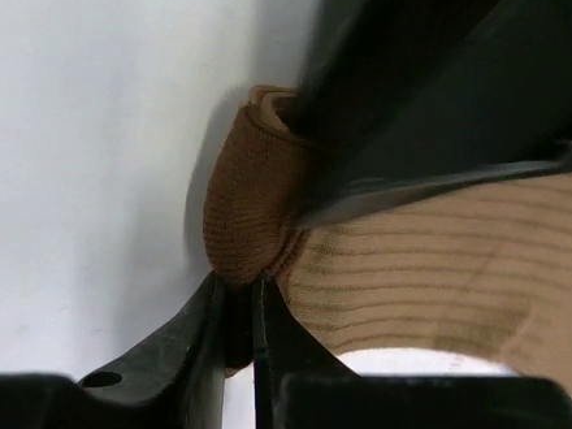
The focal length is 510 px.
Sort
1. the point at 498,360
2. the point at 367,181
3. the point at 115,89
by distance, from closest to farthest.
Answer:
the point at 367,181 < the point at 115,89 < the point at 498,360

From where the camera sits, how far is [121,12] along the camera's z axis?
121 mm

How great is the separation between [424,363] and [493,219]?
0.205 ft

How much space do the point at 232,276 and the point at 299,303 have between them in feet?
0.105

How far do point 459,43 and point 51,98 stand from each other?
0.098 metres

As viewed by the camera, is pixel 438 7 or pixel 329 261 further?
pixel 329 261

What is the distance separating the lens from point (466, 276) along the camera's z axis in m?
0.178

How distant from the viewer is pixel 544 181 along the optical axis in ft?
0.562

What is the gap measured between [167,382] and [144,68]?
0.281 ft

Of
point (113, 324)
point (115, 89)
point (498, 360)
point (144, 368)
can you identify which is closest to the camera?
point (144, 368)

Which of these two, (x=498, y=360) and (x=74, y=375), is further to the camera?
(x=498, y=360)

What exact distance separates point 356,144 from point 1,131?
88mm

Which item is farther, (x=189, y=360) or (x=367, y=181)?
(x=367, y=181)

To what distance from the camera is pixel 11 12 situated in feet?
0.377

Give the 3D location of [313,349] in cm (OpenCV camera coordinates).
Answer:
(0.5, 2.4, 9.0)

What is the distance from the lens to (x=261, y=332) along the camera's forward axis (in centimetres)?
9.7

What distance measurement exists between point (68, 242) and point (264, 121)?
6.6 centimetres

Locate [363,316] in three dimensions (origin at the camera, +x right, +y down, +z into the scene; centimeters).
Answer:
(2.6, 3.4, 17.1)

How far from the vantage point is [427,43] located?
3.24 inches

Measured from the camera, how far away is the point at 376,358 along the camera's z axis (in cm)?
18.9

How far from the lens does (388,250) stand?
0.541 feet

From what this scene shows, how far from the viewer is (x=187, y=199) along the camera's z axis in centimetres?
14.5

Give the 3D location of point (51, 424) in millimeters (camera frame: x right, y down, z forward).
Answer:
(-17, 15, 35)
